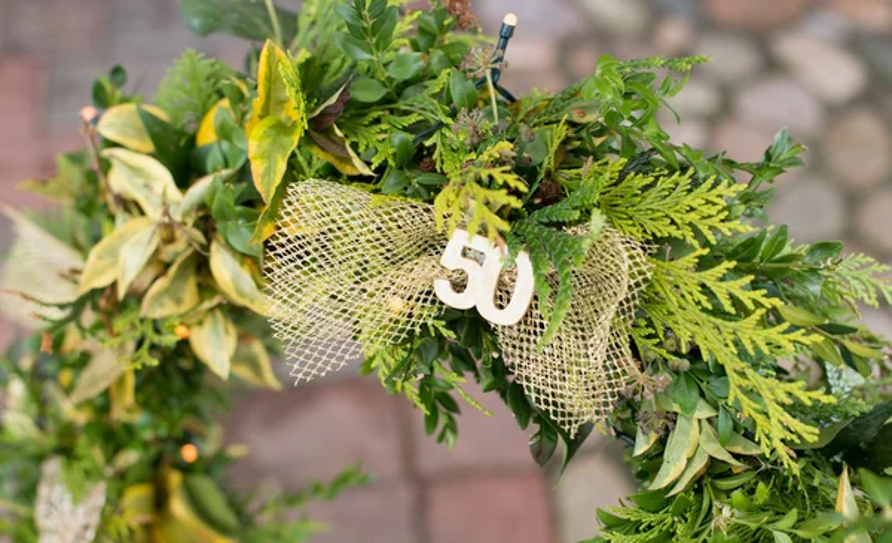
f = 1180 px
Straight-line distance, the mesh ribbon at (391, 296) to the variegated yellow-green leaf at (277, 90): 5.4 in.
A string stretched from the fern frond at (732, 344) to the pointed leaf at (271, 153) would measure 10.3 in.
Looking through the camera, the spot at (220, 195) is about 26.5 in away.
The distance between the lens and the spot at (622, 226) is 23.9 in.
